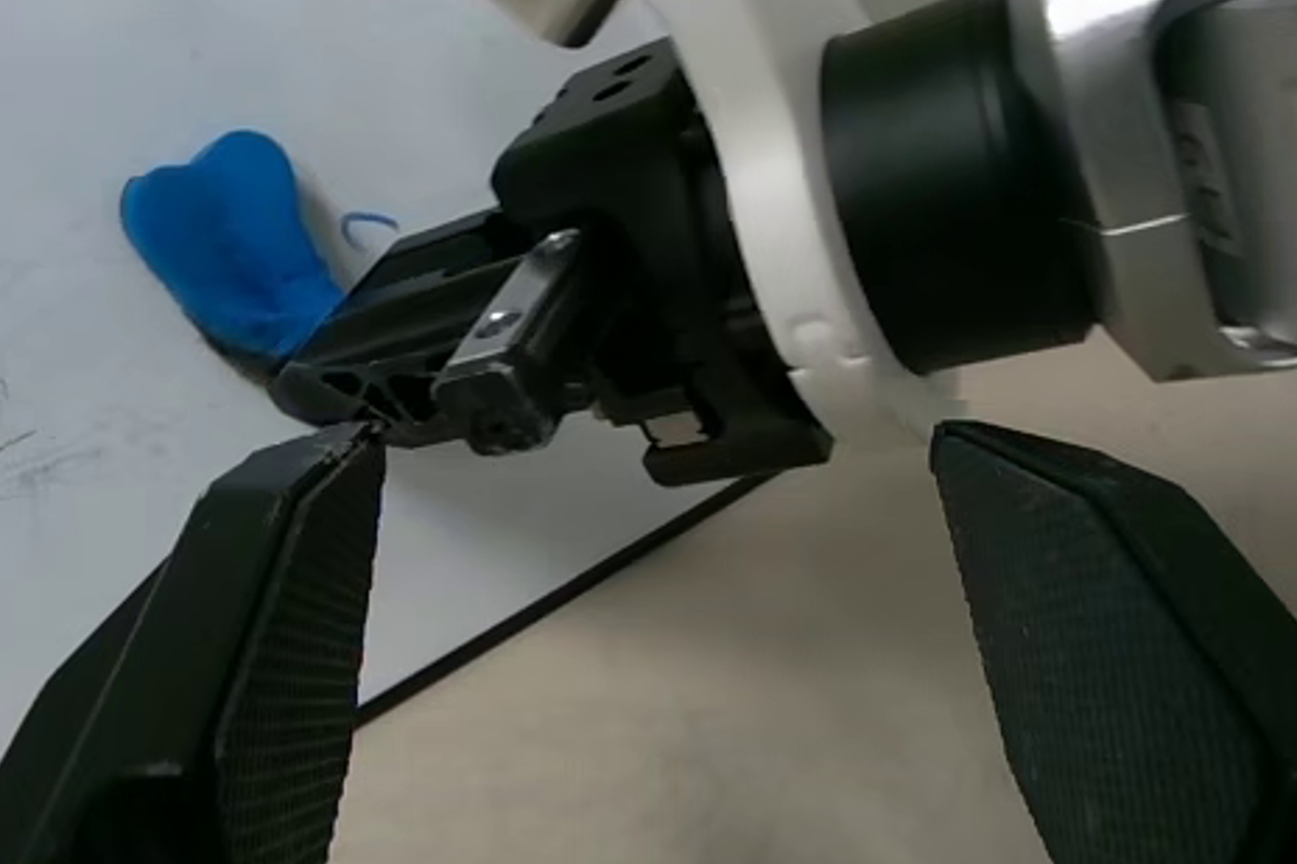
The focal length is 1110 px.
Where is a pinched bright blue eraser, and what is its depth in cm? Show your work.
Pixel: (216, 227)
Edges: (169, 288), (302, 224)
Span in pixels = sqrt((302 - 169)^2 + (288 - 224)^2) = 148 px
Real span ≈ 3.1 cm
Distance from the camera = focal length * real span / span in pixels = 1110 * 3.1 / 148 = 23.2 cm
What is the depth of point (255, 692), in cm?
6.6
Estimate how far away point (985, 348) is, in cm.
13.7
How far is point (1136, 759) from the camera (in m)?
0.071
